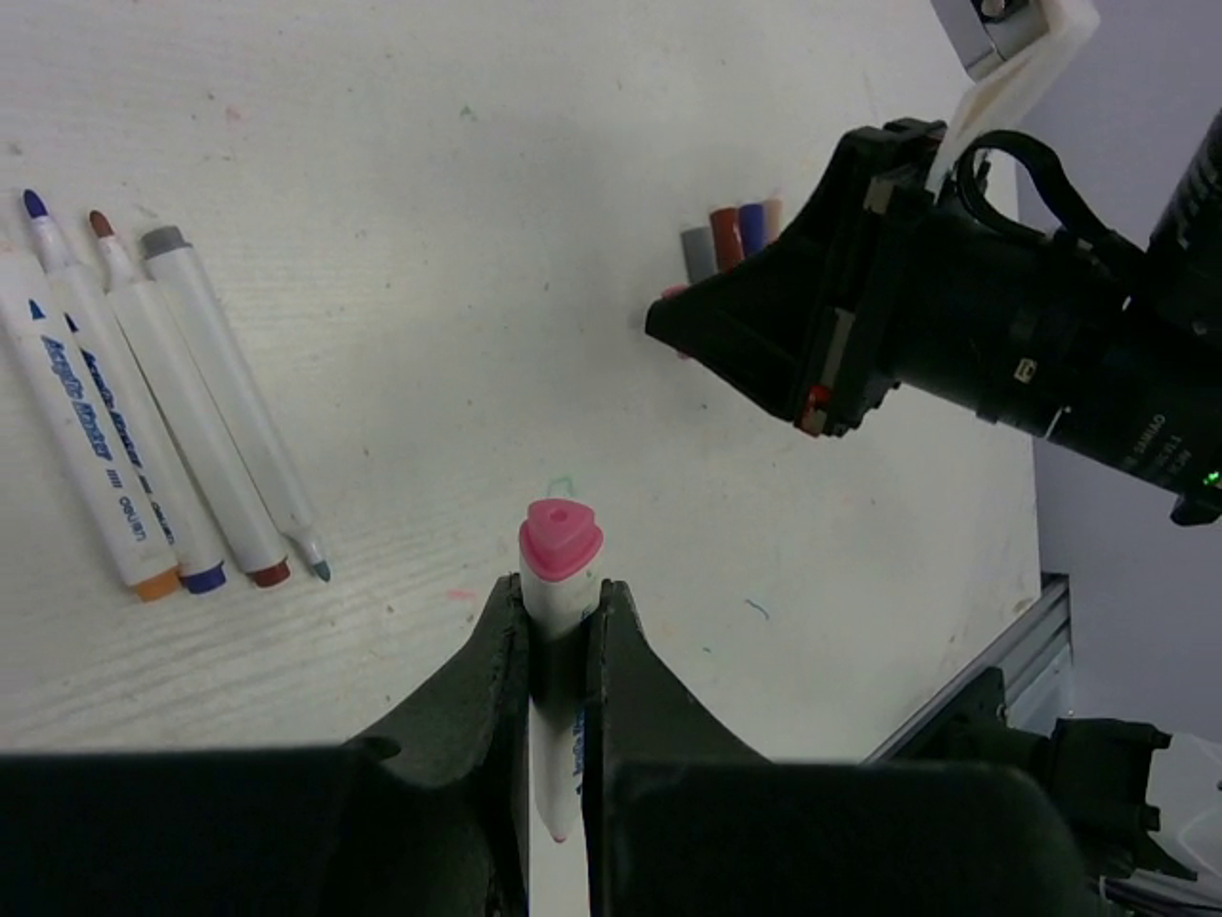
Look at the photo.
- the pink cap at 558,535 breadth: 1.2 cm
- the grey cap at 163,239 distance from the pink cap at 558,535: 16.5 cm
- front-most of the pink cap at 558,535, the orange cap at 163,583: the pink cap
